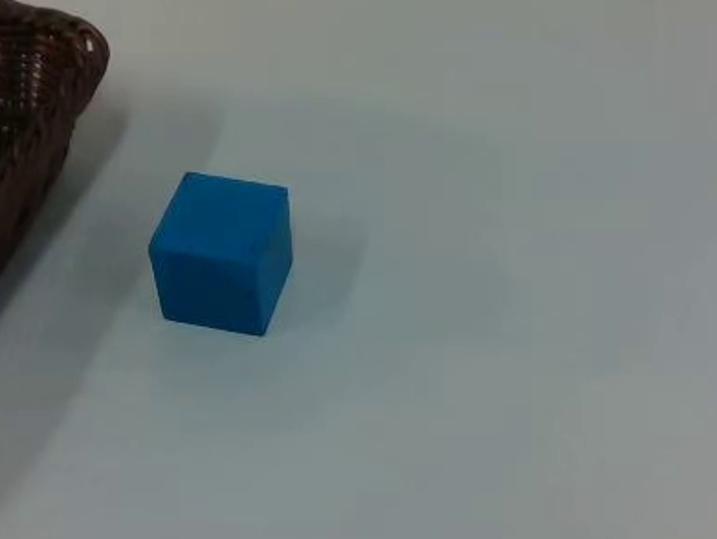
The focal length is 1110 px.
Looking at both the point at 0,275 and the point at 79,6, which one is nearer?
the point at 0,275

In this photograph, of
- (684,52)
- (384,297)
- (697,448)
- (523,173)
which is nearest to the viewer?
(697,448)

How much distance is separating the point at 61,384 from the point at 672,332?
27.4 centimetres

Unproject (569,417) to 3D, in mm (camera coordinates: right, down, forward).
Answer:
(90, 63, 474)

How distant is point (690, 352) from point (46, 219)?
0.316 m

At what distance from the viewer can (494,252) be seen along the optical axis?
0.545 m

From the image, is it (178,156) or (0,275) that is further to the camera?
(178,156)

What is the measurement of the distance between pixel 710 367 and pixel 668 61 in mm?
228

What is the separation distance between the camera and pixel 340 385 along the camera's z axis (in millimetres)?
487

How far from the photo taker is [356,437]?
1.534 feet

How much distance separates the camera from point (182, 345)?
19.84 inches

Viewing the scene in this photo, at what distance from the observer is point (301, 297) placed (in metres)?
0.524

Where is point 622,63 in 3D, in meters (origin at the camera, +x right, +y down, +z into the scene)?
(0.151, -0.117, 0.653)

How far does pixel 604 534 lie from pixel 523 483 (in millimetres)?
38

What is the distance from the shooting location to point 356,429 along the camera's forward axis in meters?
0.471

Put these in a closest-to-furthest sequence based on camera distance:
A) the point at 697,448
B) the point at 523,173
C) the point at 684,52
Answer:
1. the point at 697,448
2. the point at 523,173
3. the point at 684,52

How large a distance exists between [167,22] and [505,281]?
282 millimetres

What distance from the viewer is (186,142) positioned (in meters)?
0.604

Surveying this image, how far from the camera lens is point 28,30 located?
0.563 m

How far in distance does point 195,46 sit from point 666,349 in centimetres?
33.0

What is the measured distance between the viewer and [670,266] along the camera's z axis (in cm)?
53.7

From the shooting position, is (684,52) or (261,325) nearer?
(261,325)

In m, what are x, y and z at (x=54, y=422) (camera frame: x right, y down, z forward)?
(-0.130, 0.065, 0.474)
